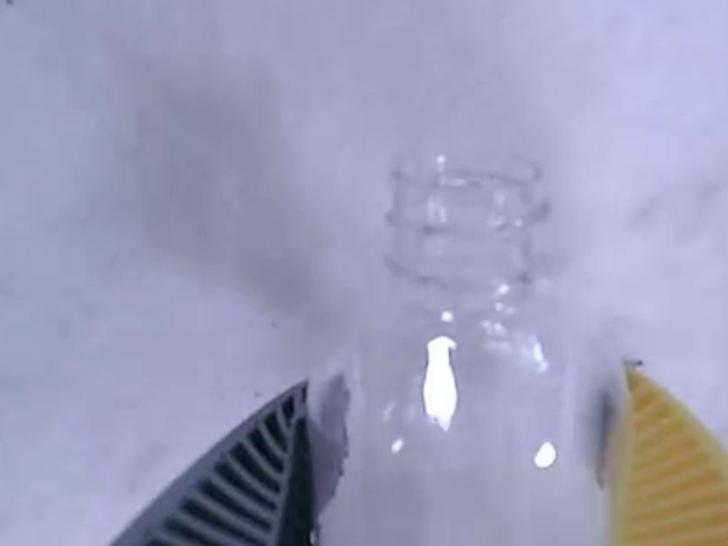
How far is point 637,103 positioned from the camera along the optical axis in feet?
0.460

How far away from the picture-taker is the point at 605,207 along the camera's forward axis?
144mm

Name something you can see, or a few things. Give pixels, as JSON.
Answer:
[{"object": "open bottle", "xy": [461, 248]}]

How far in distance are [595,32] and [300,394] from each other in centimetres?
8.3

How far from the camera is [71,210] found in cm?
13.5

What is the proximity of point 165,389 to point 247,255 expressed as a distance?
0.028m

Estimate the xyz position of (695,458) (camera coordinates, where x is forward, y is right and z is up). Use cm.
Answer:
(11.4, 4.9, -2.7)

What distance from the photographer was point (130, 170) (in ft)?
0.440

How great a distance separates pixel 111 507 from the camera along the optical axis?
0.484 ft

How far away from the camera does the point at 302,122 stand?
135 millimetres

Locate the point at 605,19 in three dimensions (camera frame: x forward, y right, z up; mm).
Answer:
(136, 43, 45)

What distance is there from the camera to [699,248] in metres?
0.148

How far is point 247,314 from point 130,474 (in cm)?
3.6

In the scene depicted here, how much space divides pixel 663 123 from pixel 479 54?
37 millimetres

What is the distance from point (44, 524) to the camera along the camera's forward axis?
0.482 ft
